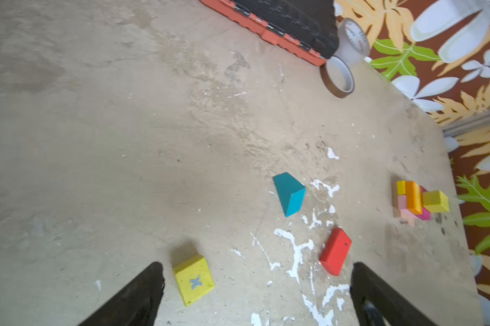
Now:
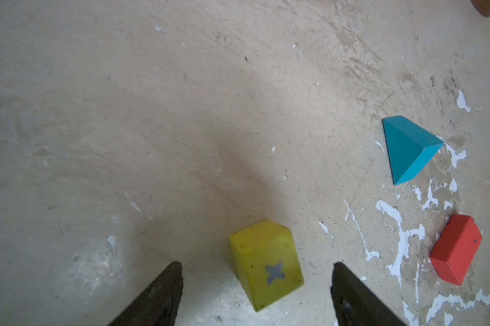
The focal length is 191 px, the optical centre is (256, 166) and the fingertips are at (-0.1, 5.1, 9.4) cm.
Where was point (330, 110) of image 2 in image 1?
[236, 179]
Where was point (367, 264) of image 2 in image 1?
[271, 272]
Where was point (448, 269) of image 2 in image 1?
[328, 266]
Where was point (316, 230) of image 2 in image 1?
[232, 255]
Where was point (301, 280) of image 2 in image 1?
[213, 284]
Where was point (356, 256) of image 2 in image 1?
[263, 267]
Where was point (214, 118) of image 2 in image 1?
[159, 199]
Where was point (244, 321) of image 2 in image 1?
[186, 322]
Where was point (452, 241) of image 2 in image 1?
[329, 247]
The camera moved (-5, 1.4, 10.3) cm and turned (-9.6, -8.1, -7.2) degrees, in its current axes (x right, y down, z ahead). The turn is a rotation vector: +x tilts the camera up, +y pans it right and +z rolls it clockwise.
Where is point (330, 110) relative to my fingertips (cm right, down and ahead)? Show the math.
Same point in image 1: (236, 179)
Lens distortion: small
Without the rotation = (236, 179) rotated by (9.6, 8.1, 7.2) degrees = (264, 146)
Parallax in x = 264 - 330 = -66 px
Pixels from centre = 264 - 256 = 8 px
Depth = (focal length * move right - pixels from centre * move ahead) / parallax = (191 * (-5) - 8 * 10.3) / (-66) = (-955 - 82.4) / (-66) = -1037.4 / (-66) = 15.7 cm
Right of the camera ~ 6.1 cm
Down from the camera ~ -4.3 cm
Offset = (right, down, depth) - fingertips = (6.1, -4.3, 15.7) - (-0.1, 5.1, 9.4) = (6.2, -9.4, 6.3) cm
If I closed now, would that point be between the fingertips? no
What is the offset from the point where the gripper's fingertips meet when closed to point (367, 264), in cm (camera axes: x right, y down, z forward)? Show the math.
Same point in image 1: (271, 272)
Lens distortion: small
Without the rotation = (271, 272) rotated by (9.6, 8.1, 7.2) degrees = (286, 237)
Parallax in x = 286 - 367 = -81 px
Pixels from centre = 286 - 256 = 30 px
Depth = (focal length * move right - pixels from centre * move ahead) / parallax = (191 * (-5) - 30 * 10.3) / (-81) = (-955 - 309) / (-81) = -1264 / (-81) = 15.6 cm
Right of the camera ~ 9.0 cm
Down from the camera ~ 7.5 cm
Offset = (right, down, depth) - fingertips = (9.0, 7.5, 15.6) - (-0.1, 5.1, 9.4) = (9.1, 2.4, 6.2) cm
If I closed now, would that point be between the fingertips? no
